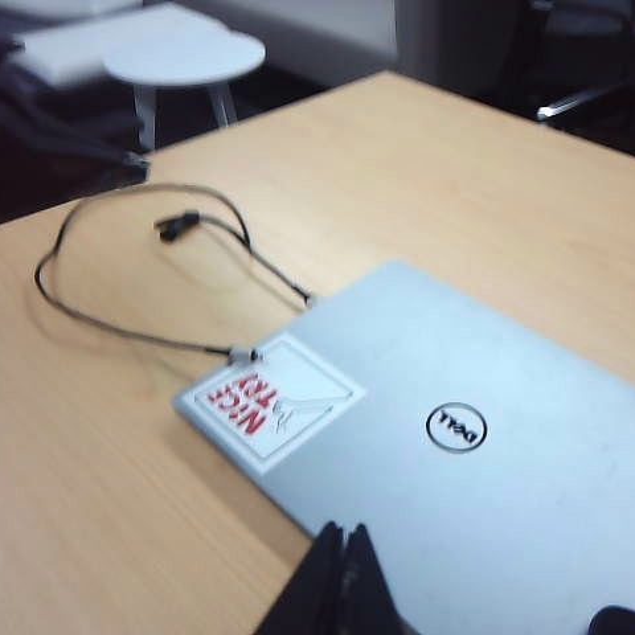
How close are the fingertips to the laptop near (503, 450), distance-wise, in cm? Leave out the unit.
30.0
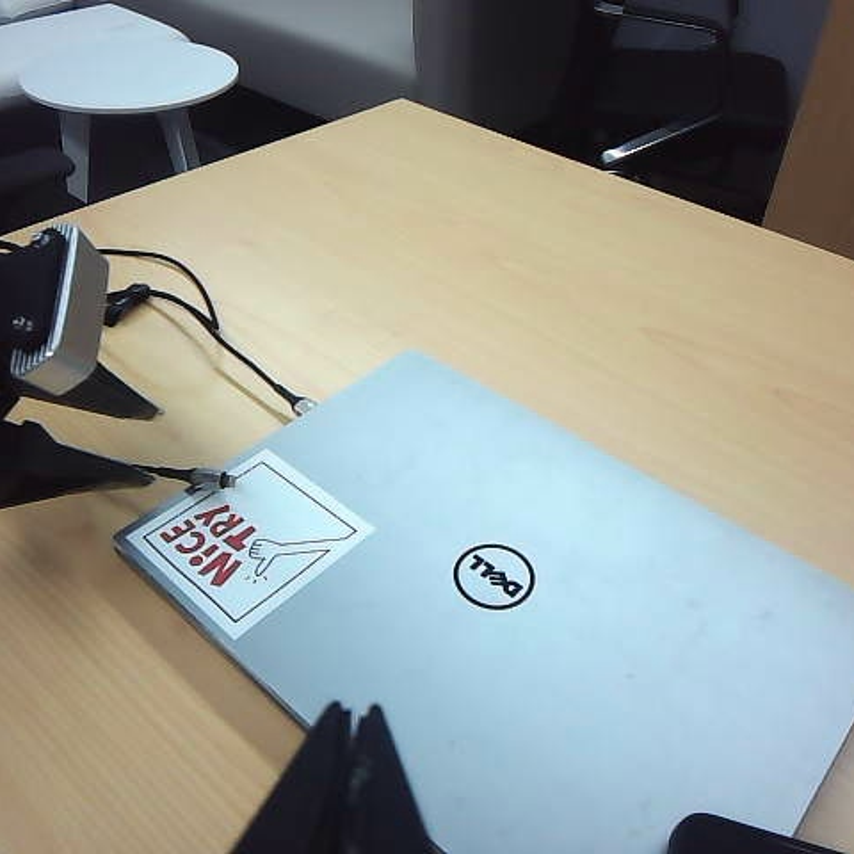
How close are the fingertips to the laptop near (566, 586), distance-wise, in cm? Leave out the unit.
31.4
